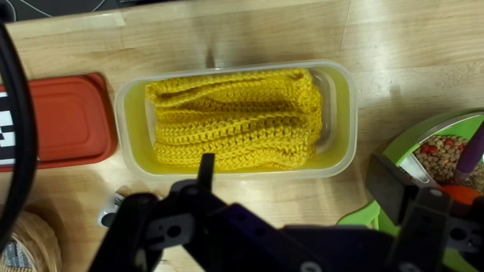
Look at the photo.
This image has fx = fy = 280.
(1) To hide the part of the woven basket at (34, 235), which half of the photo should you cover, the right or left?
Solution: left
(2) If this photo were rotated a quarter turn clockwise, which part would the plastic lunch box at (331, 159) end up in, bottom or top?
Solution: bottom
